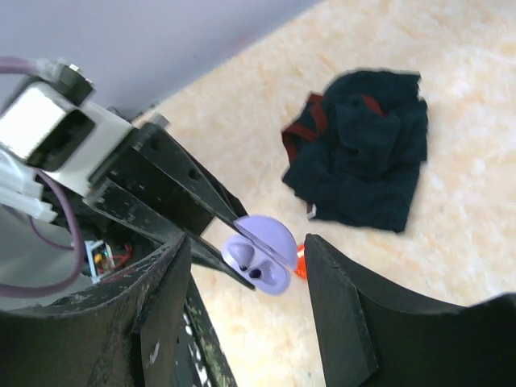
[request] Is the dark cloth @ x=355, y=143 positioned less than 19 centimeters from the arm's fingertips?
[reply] No.
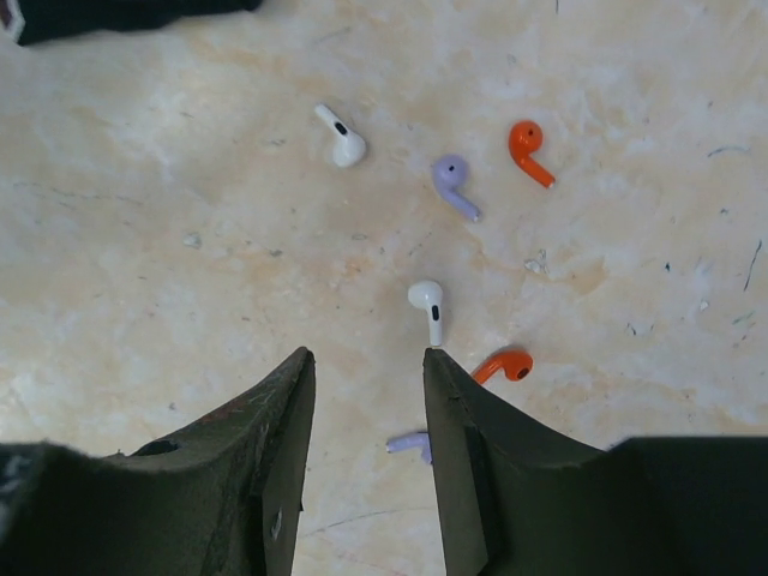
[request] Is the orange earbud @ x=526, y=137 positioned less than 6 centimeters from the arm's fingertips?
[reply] No.
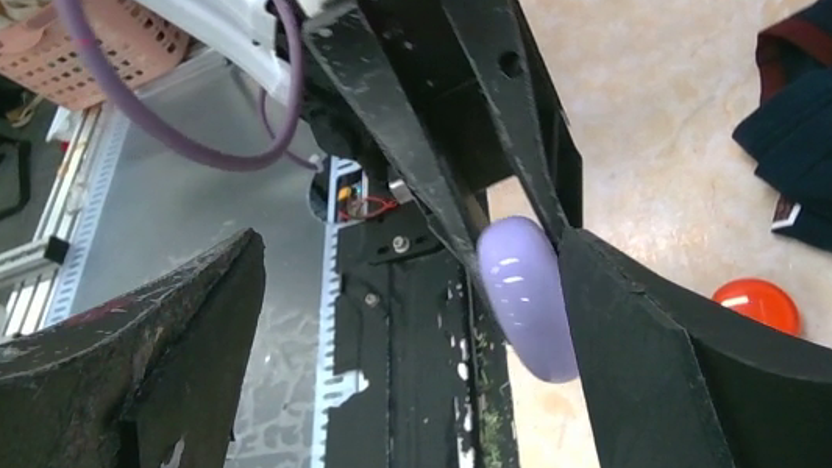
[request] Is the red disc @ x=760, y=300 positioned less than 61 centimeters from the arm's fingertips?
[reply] Yes.
